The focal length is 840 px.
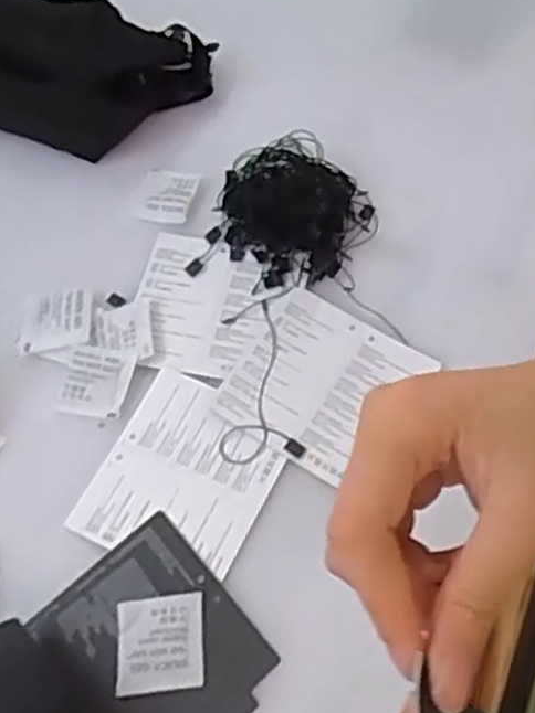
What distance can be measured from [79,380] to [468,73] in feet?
1.70

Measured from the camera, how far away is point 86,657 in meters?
0.42

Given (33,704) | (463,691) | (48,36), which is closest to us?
(463,691)

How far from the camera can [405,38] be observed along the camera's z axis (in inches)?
30.49

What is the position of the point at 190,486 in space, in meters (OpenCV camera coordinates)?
(-0.039, 0.068, 0.457)

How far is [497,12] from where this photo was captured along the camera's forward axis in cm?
71.9

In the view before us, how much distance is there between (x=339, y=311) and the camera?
48.7cm

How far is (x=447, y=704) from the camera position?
0.741 feet

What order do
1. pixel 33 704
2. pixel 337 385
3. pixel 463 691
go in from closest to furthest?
pixel 463 691
pixel 33 704
pixel 337 385

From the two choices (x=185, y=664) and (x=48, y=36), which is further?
(x=48, y=36)

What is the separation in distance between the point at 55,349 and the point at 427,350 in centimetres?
21.2

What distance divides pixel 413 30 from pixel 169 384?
1.550 feet

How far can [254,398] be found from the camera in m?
0.47

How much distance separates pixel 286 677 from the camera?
0.41 meters

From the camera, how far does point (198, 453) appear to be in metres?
0.47

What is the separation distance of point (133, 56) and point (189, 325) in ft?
0.62

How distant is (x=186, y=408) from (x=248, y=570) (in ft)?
0.31

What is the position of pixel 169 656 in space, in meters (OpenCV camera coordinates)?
(-0.044, 0.140, 0.415)

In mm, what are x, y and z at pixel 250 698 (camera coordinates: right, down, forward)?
(-6, 157, 406)

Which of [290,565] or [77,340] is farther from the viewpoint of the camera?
[77,340]

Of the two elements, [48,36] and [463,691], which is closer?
[463,691]

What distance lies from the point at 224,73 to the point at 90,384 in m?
0.24

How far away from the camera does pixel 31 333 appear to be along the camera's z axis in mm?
502
